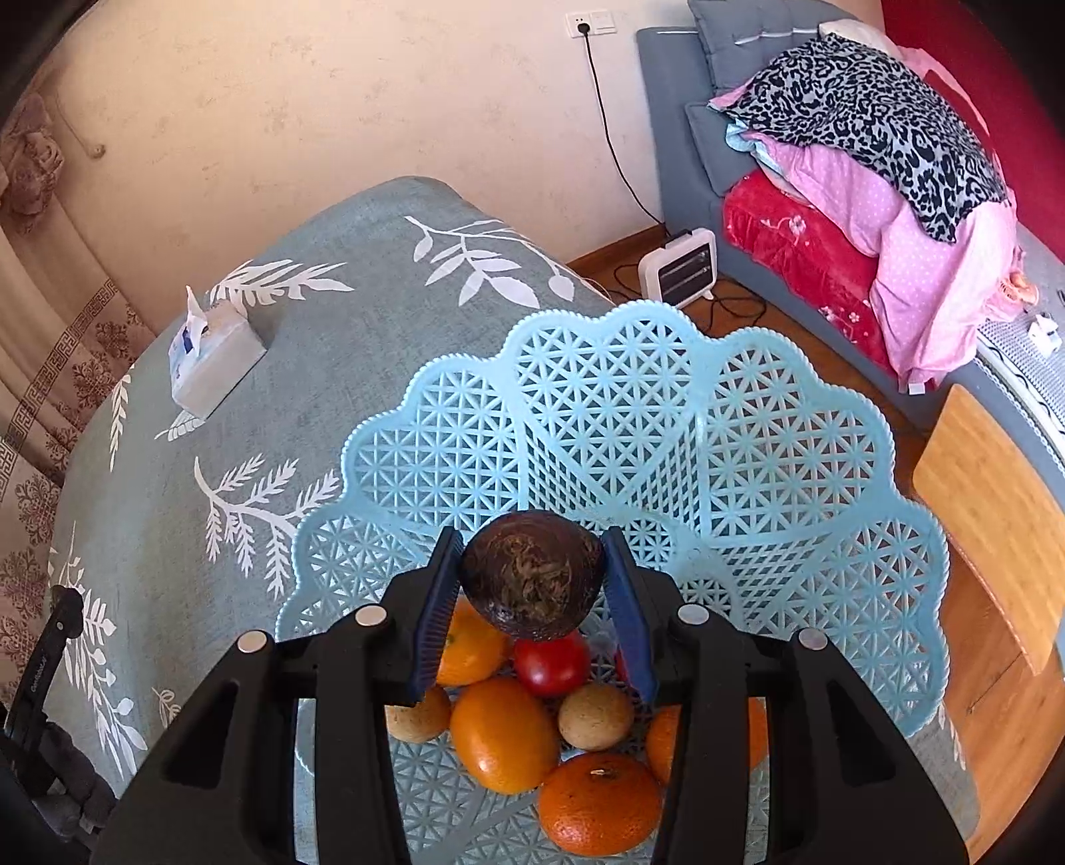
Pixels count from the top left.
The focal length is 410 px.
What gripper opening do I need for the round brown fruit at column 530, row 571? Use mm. 37 mm.
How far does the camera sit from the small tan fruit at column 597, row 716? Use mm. 102 mm.
